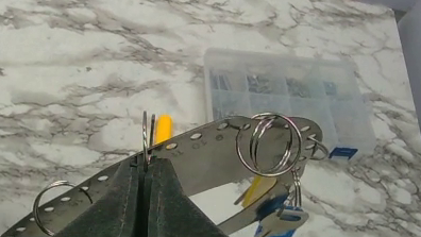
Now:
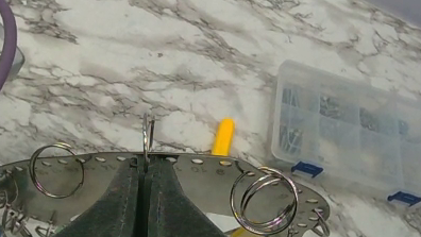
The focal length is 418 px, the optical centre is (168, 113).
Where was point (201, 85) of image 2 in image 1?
[134, 89]
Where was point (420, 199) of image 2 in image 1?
[355, 150]
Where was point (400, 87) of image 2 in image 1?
[323, 52]
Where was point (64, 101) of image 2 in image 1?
[0, 133]
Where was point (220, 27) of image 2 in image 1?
[143, 30]
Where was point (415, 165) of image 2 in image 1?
[346, 120]
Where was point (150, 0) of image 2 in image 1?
[69, 19]
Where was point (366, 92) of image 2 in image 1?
[289, 63]
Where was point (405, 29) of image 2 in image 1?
out of view
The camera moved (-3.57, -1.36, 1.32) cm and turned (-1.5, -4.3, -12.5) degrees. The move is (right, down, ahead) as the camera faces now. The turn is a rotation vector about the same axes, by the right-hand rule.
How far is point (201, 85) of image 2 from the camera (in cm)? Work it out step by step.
In image 1: (134, 89)
Lens distortion: small
With the camera's turn undone = (134, 89) rotated by (1.5, 4.3, 12.5) degrees = (172, 75)
Shift in x = 172 − 201 = -29 px
Pixels from centre = 172 − 168 = 4 px
Depth = (focal length × move right − pixels from centre × move ahead) ÷ shift = (418 × (-3.57) − 4 × 1.32) ÷ (-29) = (-1492.26 − 5.28) ÷ (-29) = -1497.54 ÷ (-29) = 51.6 cm
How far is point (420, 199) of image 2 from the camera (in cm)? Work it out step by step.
In image 1: (355, 150)
Lens distortion: small
With the camera's turn undone = (355, 150) rotated by (1.5, 4.3, 12.5) degrees = (381, 185)
Shift in x = 381 − 420 = -39 px
Pixels from centre = 381 − 168 = 213 px
Depth = (focal length × move right − pixels from centre × move ahead) ÷ shift = (418 × (-3.57) − 213 × 1.32) ÷ (-39) = (-1492.26 − 281.16) ÷ (-39) = -1773.42 ÷ (-39) = 45.5 cm
